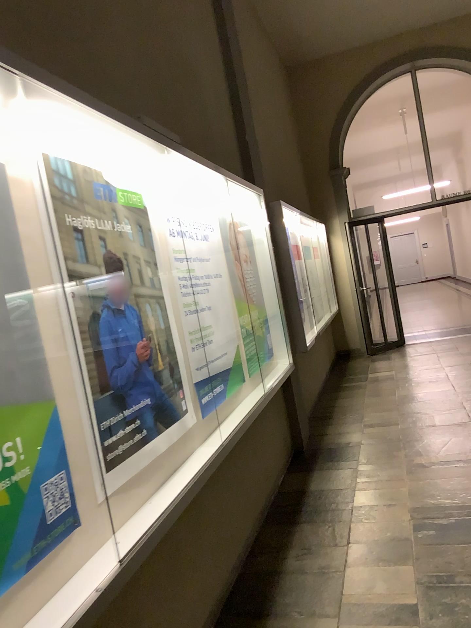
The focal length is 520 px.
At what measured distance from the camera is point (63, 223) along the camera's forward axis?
5.55ft

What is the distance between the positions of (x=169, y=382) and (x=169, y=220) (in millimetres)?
805

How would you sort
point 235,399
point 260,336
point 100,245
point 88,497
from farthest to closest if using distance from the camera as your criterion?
point 260,336 → point 235,399 → point 100,245 → point 88,497

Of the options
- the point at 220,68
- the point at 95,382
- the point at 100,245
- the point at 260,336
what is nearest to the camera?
the point at 95,382

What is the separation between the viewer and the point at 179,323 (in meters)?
2.45

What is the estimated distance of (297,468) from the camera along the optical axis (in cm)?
405

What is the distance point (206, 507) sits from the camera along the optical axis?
2488 millimetres

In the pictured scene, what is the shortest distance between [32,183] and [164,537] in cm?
141

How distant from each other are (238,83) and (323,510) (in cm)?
339

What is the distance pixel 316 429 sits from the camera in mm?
4852

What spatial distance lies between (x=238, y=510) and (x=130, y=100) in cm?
223

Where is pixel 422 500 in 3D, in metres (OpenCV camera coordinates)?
(1.13, 1.16, 3.13)

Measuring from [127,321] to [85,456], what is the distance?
56 cm

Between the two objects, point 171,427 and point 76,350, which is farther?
point 171,427

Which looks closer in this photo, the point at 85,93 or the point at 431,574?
the point at 85,93

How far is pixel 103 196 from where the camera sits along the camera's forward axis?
6.43 ft

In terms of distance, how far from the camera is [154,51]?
9.32 ft

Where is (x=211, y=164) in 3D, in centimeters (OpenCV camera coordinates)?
(-14, -87, 317)

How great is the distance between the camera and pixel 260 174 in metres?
4.62

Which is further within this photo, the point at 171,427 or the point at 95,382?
the point at 171,427

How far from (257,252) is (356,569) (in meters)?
2.27

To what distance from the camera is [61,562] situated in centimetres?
142

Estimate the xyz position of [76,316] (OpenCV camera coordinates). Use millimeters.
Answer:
(-509, 30, 1675)
